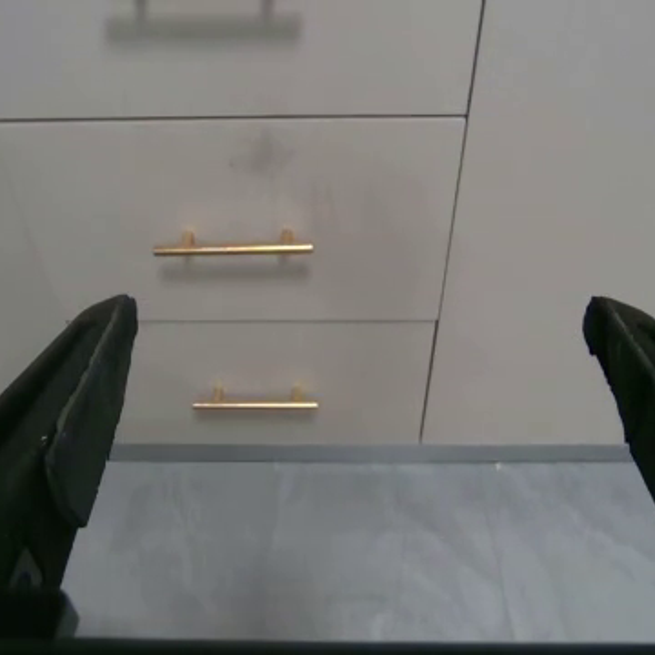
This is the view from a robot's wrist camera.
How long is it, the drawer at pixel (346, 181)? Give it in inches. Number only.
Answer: 16.1
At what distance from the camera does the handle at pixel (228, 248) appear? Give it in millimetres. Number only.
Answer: 578
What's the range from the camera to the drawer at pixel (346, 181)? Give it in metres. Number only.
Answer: 0.541
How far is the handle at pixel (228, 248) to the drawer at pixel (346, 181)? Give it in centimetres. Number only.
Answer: 13.2
